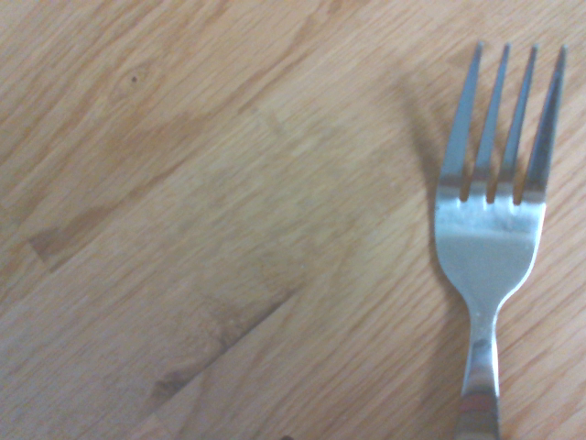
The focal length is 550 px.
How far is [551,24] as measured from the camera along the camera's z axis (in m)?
0.147

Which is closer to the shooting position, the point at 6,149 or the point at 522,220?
the point at 522,220

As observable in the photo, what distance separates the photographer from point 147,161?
0.515ft

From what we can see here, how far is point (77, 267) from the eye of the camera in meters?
0.157

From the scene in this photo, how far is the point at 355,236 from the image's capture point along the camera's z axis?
14.8cm

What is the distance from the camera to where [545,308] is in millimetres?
141

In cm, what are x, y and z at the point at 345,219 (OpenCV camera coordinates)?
(1.4, 0.1, 14.9)

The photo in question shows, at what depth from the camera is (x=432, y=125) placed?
0.486 ft

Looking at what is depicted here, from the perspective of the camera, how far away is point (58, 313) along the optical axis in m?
0.156

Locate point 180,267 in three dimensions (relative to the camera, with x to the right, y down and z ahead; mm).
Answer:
(-31, 14, 153)

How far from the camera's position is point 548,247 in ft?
0.467

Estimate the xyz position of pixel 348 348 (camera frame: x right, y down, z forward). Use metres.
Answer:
(0.014, 0.035, 0.146)

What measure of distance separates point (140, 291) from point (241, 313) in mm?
29

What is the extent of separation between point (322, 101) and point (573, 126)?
65mm

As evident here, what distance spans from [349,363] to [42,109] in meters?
0.113

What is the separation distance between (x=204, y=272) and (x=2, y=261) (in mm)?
59

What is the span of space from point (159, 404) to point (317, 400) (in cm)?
4.3

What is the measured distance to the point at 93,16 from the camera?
0.534ft

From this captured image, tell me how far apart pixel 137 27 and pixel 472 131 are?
9.8 centimetres
